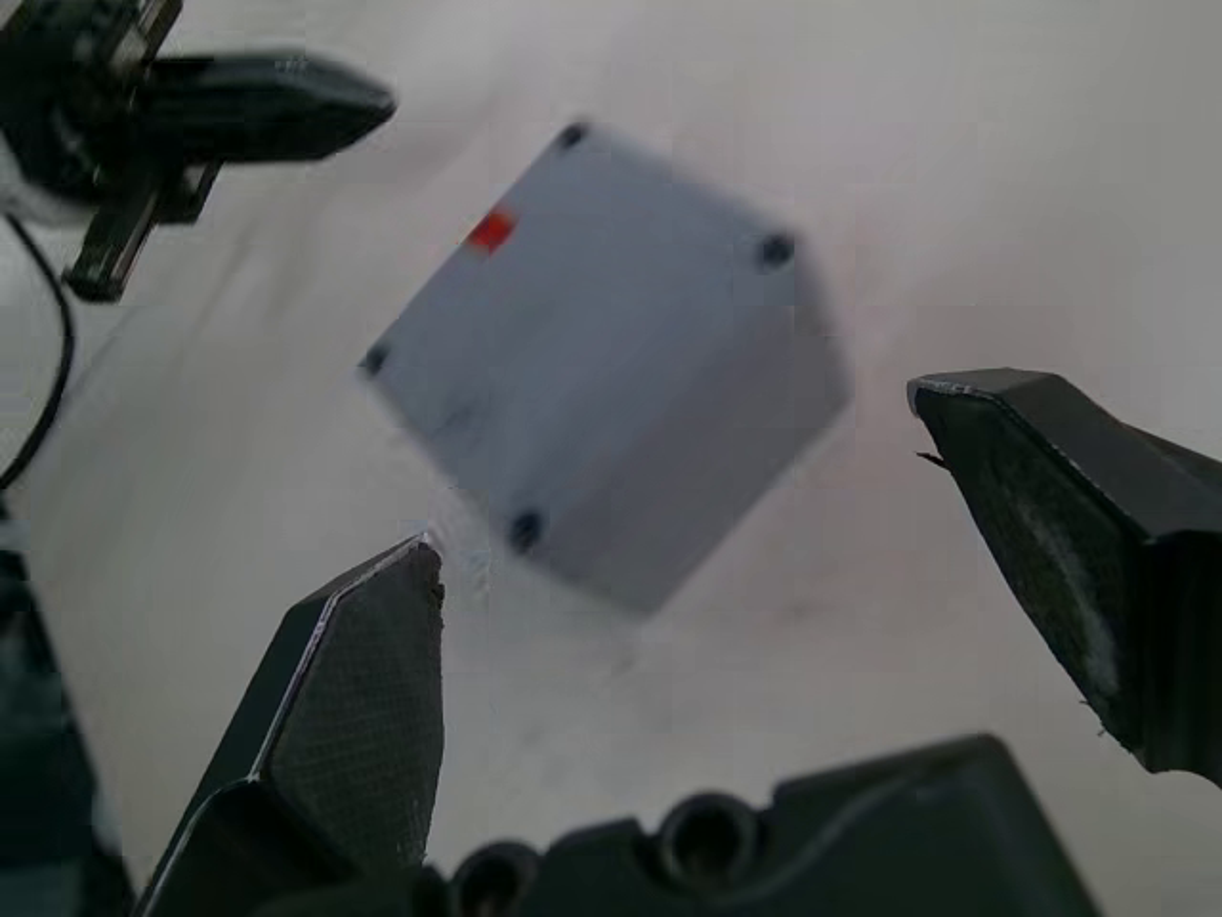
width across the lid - 93 millimeters
